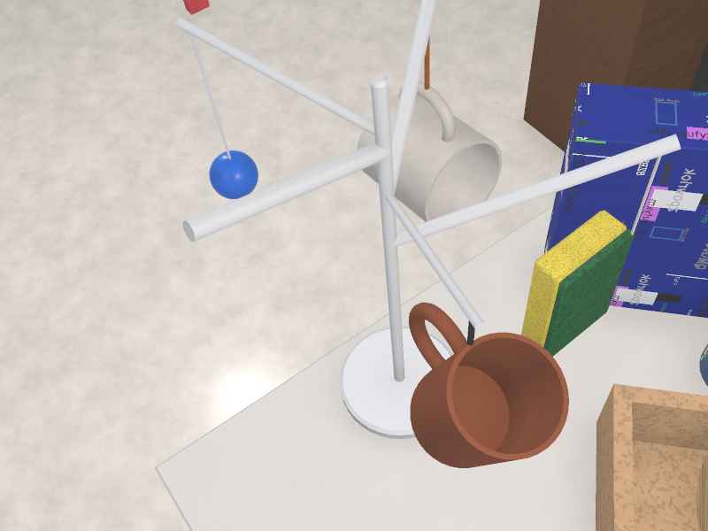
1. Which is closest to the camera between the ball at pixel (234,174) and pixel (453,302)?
ball at pixel (234,174)
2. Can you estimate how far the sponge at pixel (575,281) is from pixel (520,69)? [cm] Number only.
165.0
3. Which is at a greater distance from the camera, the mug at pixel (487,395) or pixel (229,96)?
pixel (229,96)
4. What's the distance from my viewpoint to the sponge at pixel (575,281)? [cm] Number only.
51.5
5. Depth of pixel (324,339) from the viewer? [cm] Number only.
161.9
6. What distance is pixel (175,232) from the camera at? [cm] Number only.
181.9
